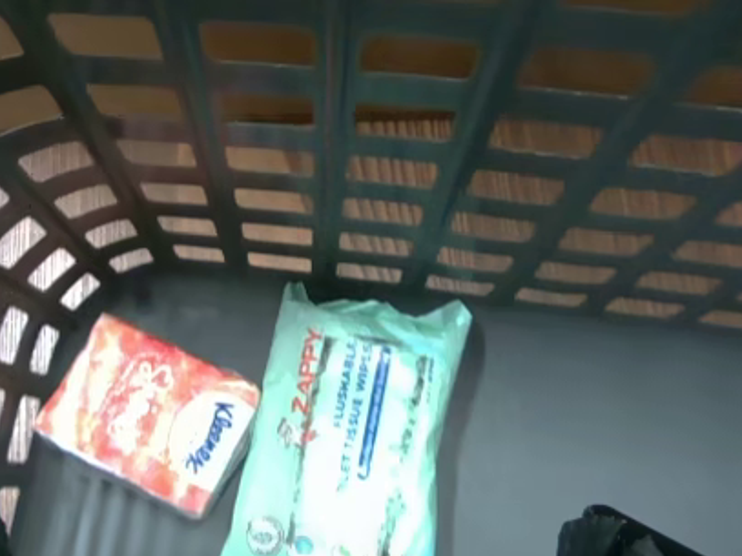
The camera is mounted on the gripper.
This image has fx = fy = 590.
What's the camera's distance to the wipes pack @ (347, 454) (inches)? approximately 8.8 inches
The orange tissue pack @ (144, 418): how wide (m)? approximately 0.074 metres
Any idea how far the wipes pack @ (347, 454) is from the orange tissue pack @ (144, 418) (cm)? approximately 7.8 centimetres
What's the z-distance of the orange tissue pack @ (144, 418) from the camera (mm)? approximately 226 millimetres
